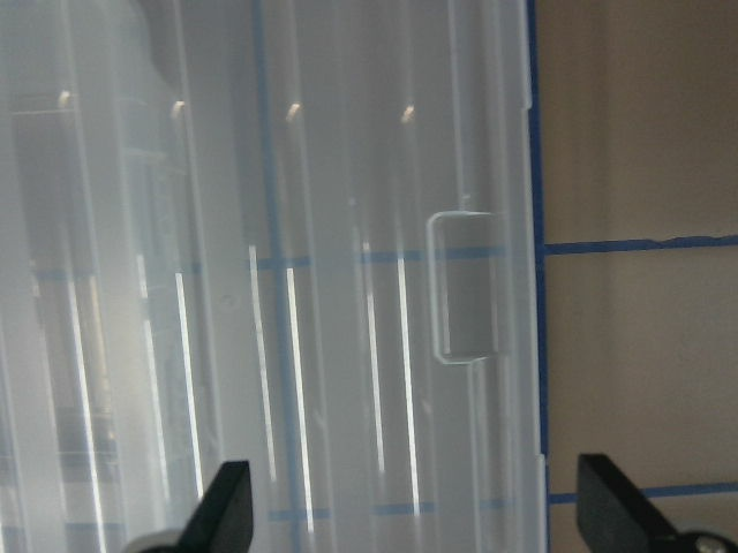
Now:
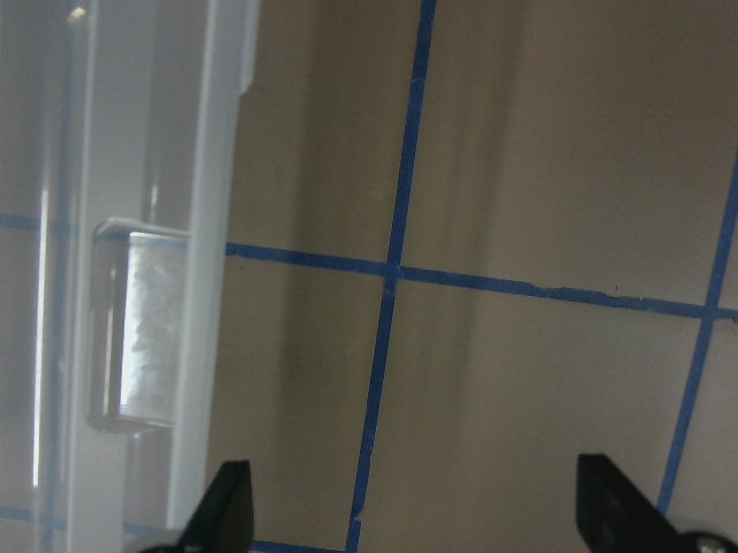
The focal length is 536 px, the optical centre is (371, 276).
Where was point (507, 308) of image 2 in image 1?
[636, 262]
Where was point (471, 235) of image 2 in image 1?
[596, 209]
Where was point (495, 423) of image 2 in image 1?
[642, 360]
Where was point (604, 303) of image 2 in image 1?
[711, 244]
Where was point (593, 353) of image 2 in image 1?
[710, 286]
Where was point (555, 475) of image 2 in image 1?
[698, 395]
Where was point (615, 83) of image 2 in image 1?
[686, 71]
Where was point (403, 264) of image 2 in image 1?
[546, 242]
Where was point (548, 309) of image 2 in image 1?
[668, 257]
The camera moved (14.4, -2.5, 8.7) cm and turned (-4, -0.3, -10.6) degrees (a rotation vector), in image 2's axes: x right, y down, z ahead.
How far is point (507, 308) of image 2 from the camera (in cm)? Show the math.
In image 1: (636, 262)
Lens distortion: small
Without the rotation = (636, 262) rotated by (4, 0.3, 10.6) degrees = (641, 274)
Parallax in x = 641 - 507 = 134 px
Pixels from centre = 641 - 371 = 270 px
Depth = (focal length * move right - pixels from centre * move ahead) / parallax = (536 * 14.4 - 270 * 8.7) / 134 = (7718.4 - 2349) / 134 = 5369.4 / 134 = 40.1 cm
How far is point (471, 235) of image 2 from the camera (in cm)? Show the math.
In image 1: (596, 209)
Lens distortion: small
Without the rotation = (596, 209) rotated by (4, 0.3, 10.6) degrees = (613, 214)
Parallax in x = 613 - 471 = 142 px
Pixels from centre = 613 - 371 = 242 px
Depth = (focal length * move right - pixels from centre * move ahead) / parallax = (536 * 14.4 - 242 * 8.7) / 142 = (7718.4 - 2105.4) / 142 = 5613 / 142 = 39.5 cm
